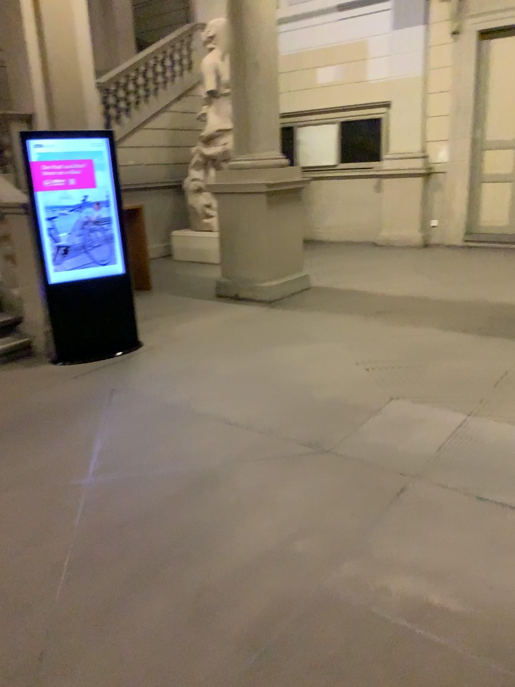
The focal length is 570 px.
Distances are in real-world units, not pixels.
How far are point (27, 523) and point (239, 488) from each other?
0.97 m

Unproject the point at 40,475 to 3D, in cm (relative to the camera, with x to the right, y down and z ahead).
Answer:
(-113, 73, 297)

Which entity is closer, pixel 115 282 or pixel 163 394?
pixel 163 394

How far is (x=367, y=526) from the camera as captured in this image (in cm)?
243

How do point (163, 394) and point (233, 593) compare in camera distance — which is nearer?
point (233, 593)

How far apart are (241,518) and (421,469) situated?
0.96 m

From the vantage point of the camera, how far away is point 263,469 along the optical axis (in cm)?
292

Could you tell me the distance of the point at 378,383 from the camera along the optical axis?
3.99 m

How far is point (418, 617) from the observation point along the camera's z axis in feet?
6.34

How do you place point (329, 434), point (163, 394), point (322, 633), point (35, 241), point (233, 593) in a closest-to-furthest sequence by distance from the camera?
point (322, 633), point (233, 593), point (329, 434), point (163, 394), point (35, 241)

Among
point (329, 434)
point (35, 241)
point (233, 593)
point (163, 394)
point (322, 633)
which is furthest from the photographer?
point (35, 241)

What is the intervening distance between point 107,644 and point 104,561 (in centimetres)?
43

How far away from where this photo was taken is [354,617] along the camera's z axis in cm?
194

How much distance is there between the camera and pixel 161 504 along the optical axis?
8.72 ft

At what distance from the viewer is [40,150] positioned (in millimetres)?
4422

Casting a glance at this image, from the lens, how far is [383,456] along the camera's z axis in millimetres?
3004

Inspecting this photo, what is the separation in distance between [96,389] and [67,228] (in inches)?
55.5

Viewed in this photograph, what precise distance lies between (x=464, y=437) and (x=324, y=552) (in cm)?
127

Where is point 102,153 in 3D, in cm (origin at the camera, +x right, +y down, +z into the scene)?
(-128, -152, 473)

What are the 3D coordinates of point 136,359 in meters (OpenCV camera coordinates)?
(-1.00, 0.20, 4.75)

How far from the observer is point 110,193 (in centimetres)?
482

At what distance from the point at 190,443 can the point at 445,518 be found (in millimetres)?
1439
